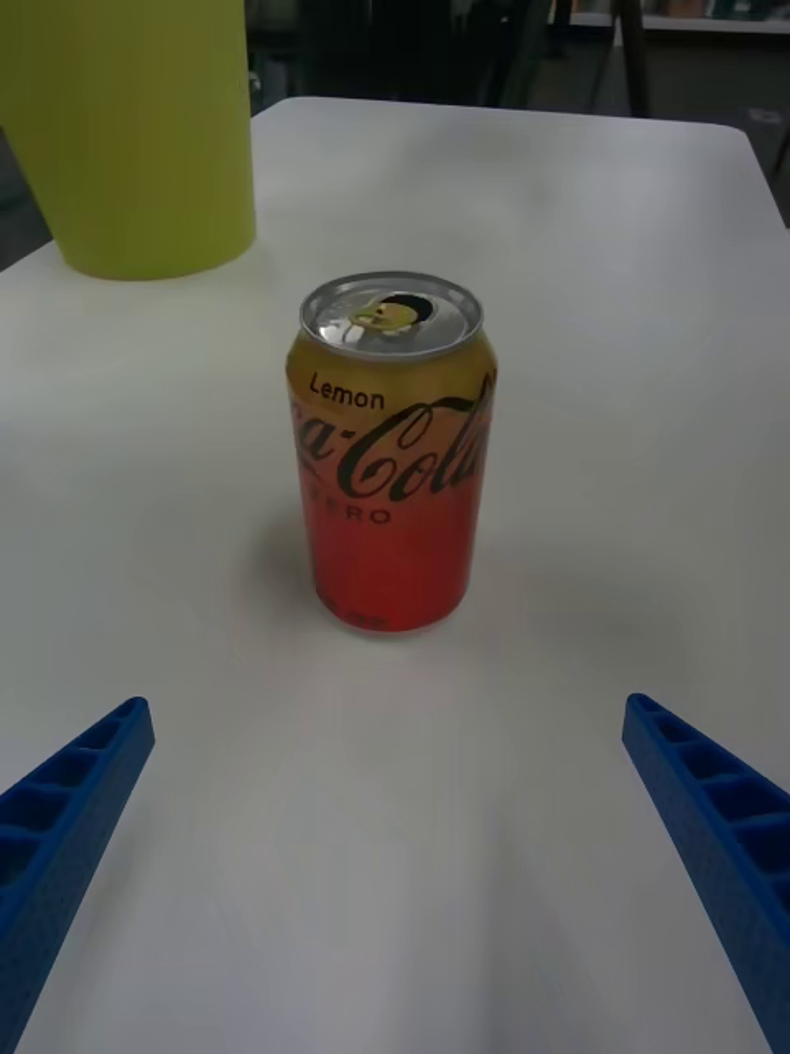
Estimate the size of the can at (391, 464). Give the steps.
Physical size ≈ 12.8 cm
Opposite edges: (391, 272), (391, 631)
Size in pixels = 631 − 272 = 359 px
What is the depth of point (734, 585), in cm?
27.4
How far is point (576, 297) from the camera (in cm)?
46.8
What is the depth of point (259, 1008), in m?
0.169
